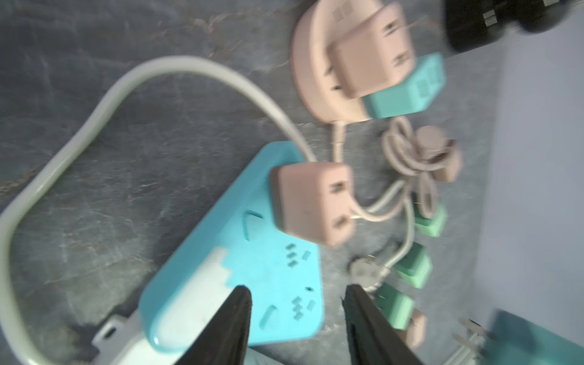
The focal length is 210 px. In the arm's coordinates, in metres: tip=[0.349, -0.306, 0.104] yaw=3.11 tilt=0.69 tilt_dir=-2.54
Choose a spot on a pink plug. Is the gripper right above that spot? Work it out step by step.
Pink plug: pixel (312, 202)
Going straight down, the gripper lands at: (258, 260)
Error right in the picture ≈ 0.016 m
Error up in the picture ≈ 0.038 m
Picture right, in the arm's axes = (cos(yaw), sin(yaw)) = (cos(3.11), sin(3.11)) = (-1.000, 0.032)
Picture up, in the arm's axes = (-sin(yaw), cos(yaw)) = (-0.032, -1.000)
Move = error right * picture right + error up * picture up = 0.016 * (-1.000, 0.032) + 0.038 * (-0.032, -1.000) = (-0.017, -0.037) m
Target = tip + move = (0.349, -0.306) + (-0.017, -0.037) = (0.332, -0.343) m
Distance to move = sqrt((-0.017)^2 + (-0.037)^2) = 0.041 m
Lined up (within 0.02 m)? 0.041 >= 0.02, so no
